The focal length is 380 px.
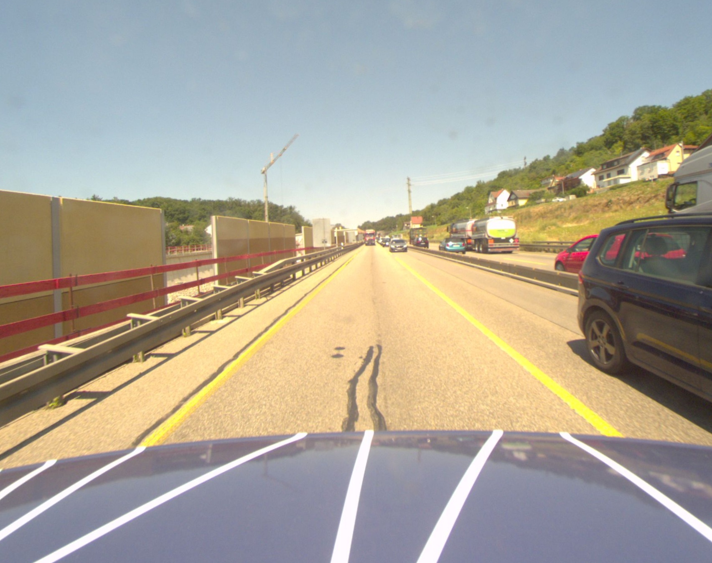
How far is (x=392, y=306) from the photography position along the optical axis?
927 cm

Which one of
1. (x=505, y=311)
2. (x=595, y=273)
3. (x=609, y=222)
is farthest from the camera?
(x=609, y=222)

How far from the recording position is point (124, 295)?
12.7 meters

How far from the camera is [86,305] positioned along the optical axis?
11005mm

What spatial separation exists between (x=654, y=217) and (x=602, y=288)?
48.8 m

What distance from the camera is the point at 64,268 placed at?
10246 mm

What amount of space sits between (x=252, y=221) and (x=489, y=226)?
17.3 m

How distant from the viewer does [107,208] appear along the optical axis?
11757 mm

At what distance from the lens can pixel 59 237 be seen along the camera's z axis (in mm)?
10108

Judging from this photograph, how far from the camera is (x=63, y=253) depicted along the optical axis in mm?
10226

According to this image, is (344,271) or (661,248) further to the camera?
(344,271)

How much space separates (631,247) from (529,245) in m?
29.1

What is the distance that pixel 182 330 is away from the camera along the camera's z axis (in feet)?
19.2

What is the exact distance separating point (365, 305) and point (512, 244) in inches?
870

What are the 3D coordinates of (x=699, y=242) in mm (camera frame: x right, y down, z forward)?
(3190, -366, 3385)

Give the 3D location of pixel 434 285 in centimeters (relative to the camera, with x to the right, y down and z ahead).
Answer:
(261, 11, 1250)

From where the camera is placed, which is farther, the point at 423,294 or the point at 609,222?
the point at 609,222

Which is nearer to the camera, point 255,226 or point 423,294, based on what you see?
point 423,294

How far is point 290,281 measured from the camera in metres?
14.9

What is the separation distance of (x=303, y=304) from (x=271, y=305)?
857 mm

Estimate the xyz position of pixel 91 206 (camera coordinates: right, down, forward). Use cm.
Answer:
(-763, -219, 1114)

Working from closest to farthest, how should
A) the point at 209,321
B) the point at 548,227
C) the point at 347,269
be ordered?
the point at 209,321
the point at 347,269
the point at 548,227

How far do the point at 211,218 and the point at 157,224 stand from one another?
17.5 ft
